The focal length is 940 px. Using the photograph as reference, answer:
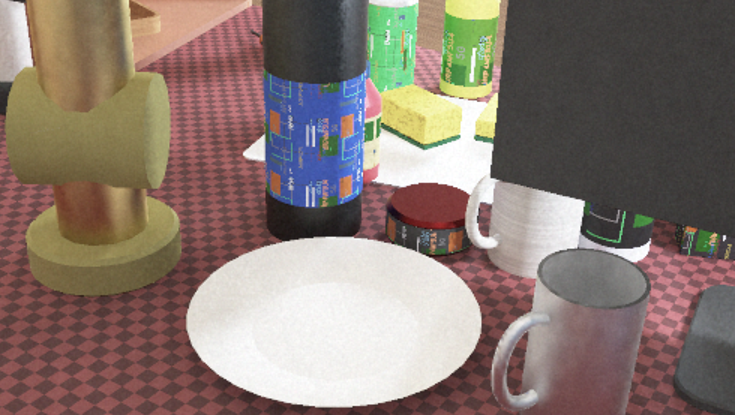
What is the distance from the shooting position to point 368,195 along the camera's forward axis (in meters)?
0.933

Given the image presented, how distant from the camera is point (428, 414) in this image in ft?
2.133

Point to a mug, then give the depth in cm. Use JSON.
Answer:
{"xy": [576, 348], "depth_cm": 58.6}

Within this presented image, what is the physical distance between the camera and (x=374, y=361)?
69.3 cm

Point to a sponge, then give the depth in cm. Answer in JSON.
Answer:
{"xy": [420, 117], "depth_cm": 101.2}

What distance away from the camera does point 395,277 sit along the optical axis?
784mm

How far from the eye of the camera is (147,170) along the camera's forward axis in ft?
2.392

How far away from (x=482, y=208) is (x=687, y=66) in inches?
12.26

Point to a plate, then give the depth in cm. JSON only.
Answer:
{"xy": [333, 321], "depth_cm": 73.7}

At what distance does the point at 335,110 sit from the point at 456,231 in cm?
15.1

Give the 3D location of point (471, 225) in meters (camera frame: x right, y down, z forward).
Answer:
(0.087, 0.015, 0.782)

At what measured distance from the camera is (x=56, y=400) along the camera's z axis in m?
0.654

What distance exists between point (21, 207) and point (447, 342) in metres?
0.435

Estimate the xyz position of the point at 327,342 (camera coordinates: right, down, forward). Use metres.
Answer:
(-0.030, 0.102, 0.713)

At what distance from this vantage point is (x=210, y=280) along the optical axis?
2.472 feet

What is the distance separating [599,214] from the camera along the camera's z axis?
821mm
